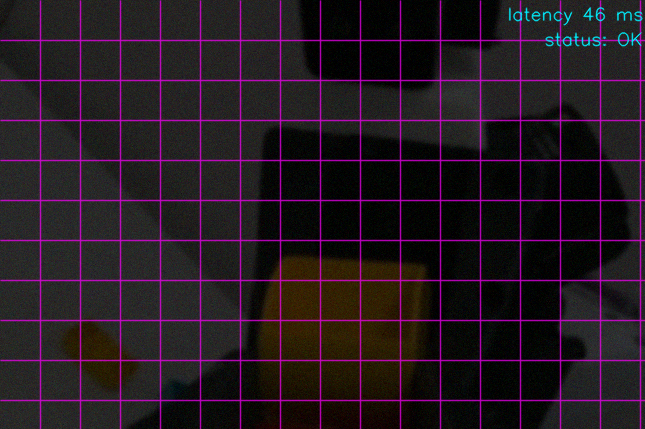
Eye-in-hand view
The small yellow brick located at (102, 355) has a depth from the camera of 595 mm.
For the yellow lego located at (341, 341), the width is 32 mm.
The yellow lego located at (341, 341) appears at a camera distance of 137 mm.
